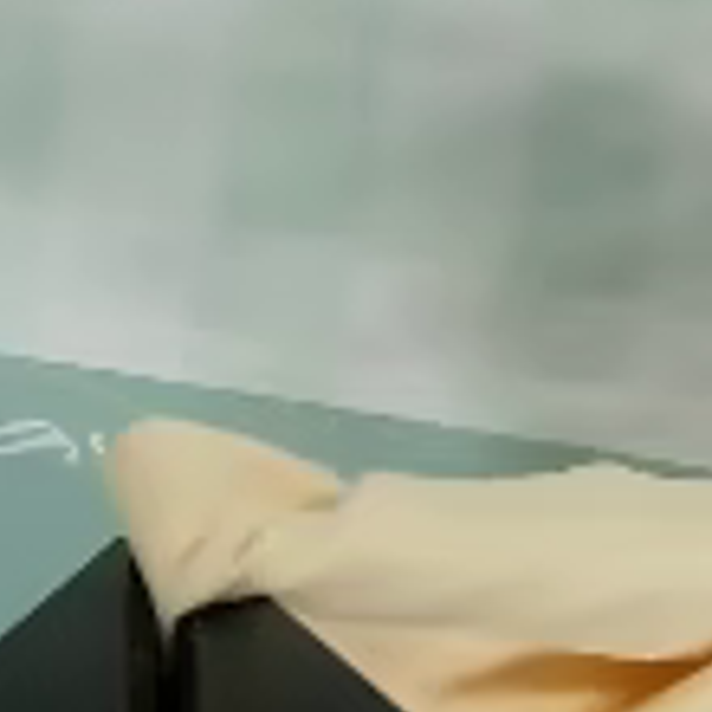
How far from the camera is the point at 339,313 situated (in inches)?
15.08

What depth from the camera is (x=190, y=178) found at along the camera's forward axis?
0.367 metres

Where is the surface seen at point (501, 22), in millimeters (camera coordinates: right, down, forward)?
(36, -83, 394)

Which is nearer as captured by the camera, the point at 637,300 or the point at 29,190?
the point at 29,190

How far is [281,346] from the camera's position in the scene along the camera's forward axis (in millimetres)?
378

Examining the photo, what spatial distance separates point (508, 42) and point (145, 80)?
0.308 ft

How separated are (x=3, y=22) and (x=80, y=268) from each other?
0.194ft

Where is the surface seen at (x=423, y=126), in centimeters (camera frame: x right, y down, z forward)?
(1.7, -5.7, 38.8)

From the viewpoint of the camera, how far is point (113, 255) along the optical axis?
1.187 ft

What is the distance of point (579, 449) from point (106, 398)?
4.95 inches

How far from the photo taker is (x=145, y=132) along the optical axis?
36.3 cm

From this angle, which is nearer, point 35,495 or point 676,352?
point 35,495

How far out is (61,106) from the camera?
0.355 metres

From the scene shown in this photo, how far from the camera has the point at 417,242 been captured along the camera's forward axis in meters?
0.390

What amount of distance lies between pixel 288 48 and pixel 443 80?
0.134 ft

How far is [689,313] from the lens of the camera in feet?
1.373

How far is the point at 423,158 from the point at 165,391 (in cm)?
8.7

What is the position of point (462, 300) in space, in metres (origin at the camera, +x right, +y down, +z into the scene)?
(0.026, -0.014, 0.395)

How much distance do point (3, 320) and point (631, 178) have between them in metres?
0.166

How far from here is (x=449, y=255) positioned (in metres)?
0.393
